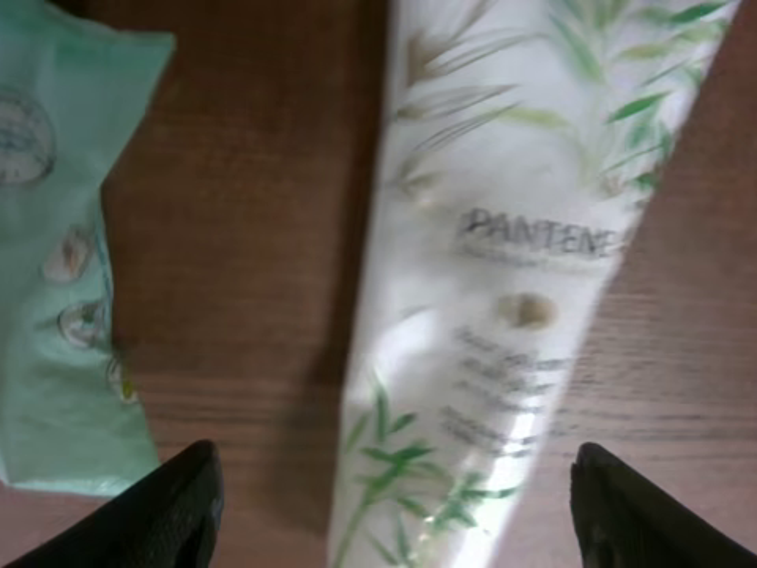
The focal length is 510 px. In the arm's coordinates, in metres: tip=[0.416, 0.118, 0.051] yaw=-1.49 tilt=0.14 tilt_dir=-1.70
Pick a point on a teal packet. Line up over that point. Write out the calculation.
Teal packet: pixel (24, 84)
Spot straight below the gripper: (368, 331)
Error right in the image: about -0.055 m
Error up in the image: about 0.067 m
Image right, in the arm's axes = (cos(yaw), sin(yaw)) = (cos(-1.49), sin(-1.49)) = (0.081, -0.997)
Image up, in the arm's axes = (-sin(yaw), cos(yaw)) = (0.997, 0.081)
Move = error right * image right + error up * image up = -0.055 * (0.081, -0.997) + 0.067 * (0.997, 0.081) = (0.062, 0.060) m
Goal = tip + move = (0.416, 0.118) + (0.062, 0.060) = (0.478, 0.178) m
Length of the move = sqrt(0.062^2 + 0.060^2) = 0.086 m
Lined up to begin with (within 0.02 m)? 0.086 >= 0.02, so no
